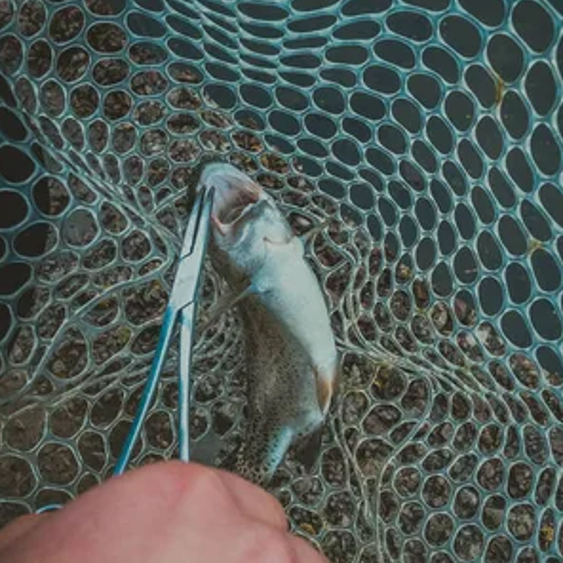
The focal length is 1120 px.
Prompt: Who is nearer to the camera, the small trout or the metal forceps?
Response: metal forceps

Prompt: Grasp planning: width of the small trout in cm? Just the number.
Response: 3.3

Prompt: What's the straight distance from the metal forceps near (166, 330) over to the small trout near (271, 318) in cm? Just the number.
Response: 7.2

